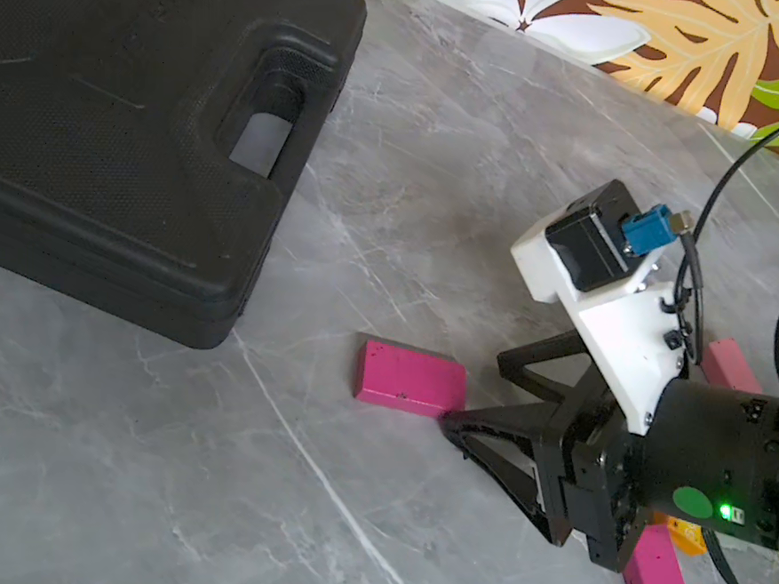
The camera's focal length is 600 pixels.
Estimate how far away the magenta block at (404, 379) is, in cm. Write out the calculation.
Physical size ≈ 6.2 cm
Edges: (359, 368), (466, 394)
Size in pixels = √((466 - 359)² + (394 - 368)²) = 110 px
Depth = focal length · physical size / size in pixels = 600 · 6.2 / 110 = 33.8 cm
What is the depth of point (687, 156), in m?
0.55
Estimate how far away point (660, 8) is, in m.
0.54
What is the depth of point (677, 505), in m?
0.25
